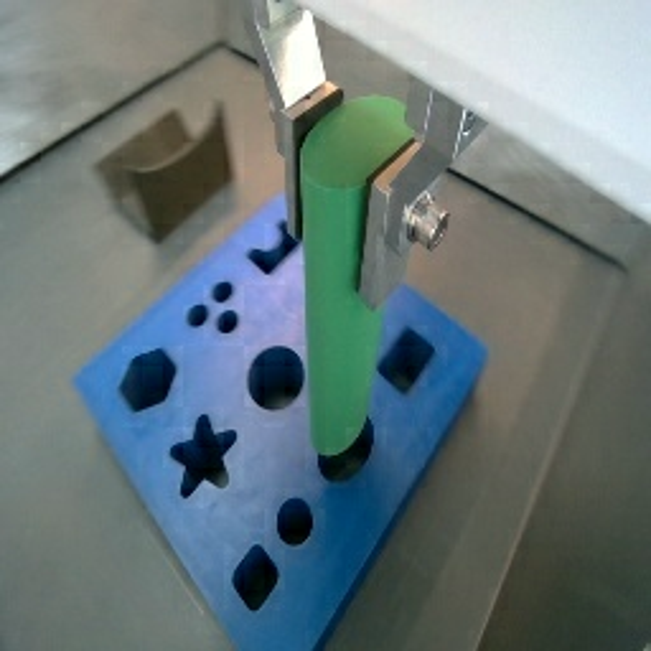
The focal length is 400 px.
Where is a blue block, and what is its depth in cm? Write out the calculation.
Pixel: (171, 397)
Endpoints: (126, 331), (396, 518)
Span in the image = √((396 − 126)² + (518 − 331)²) = 328 px
True span ≈ 23.4 cm
Depth = focal length × true span / span in the image = 400 × 23.4 / 328 = 28.5 cm
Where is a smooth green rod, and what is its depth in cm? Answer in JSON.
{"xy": [339, 158], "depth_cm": 12.5}
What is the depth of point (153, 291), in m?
0.41
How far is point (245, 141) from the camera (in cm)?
53.5
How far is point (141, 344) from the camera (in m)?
0.32
